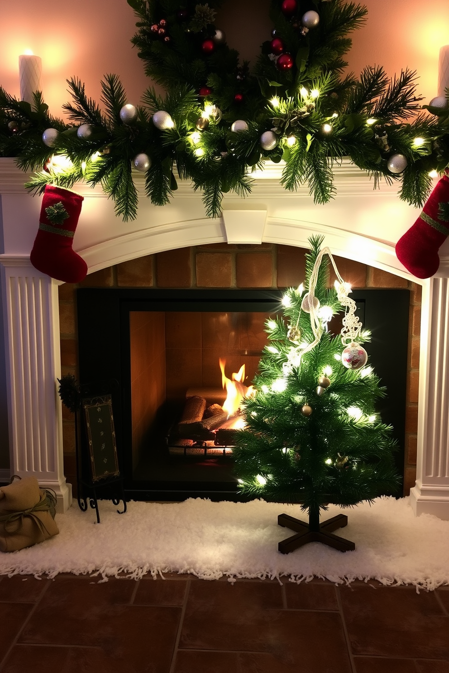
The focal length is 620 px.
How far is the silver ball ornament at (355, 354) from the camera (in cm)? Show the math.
Edges: (353, 342), (353, 369)
Physical size ≈ 9.5 cm
Apparent size = 369 - 342 = 27 px
Depth = focal length × physical size / apparent size = 620 × 9.5 / 27 = 218.1 cm
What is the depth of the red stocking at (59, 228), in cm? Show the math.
Edges: (74, 192), (55, 279)
Physical size ≈ 34.0 cm
Apparent size = √((74 - 55)² + (279 - 192)²) = 89 px
Depth = focal length × physical size / apparent size = 620 × 34.0 / 89 = 236.9 cm
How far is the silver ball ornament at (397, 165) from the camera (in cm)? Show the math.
Edges: (387, 163), (407, 163)
Physical size ≈ 6.7 cm
Apparent size = 407 - 387 = 20 px
Depth = focal length × physical size / apparent size = 620 × 6.7 / 20 = 207.7 cm
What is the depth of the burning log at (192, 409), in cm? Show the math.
Edges: (198, 395), (189, 423)
Physical size ≈ 13.5 cm
Apparent size = √((198 - 189)² + (423 - 395)²) = 29 px
Depth = focal length × physical size / apparent size = 620 × 13.5 / 29 = 288.6 cm
